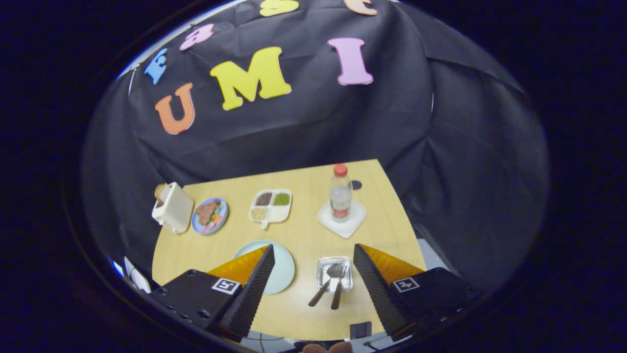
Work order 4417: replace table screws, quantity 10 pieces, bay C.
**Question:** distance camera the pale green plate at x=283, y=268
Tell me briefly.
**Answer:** 35.8cm or so.

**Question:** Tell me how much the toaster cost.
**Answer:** I can't tell the toaster's price from a photo.

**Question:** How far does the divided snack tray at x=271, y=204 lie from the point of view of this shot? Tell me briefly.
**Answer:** About 54.7cm.

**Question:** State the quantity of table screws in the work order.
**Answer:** 10 pieces

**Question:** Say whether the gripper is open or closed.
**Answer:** The gripper is open.

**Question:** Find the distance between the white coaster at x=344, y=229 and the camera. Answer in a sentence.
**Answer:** It's about 44.9cm away.

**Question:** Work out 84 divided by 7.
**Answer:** 12

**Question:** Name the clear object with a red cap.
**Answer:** A bottle

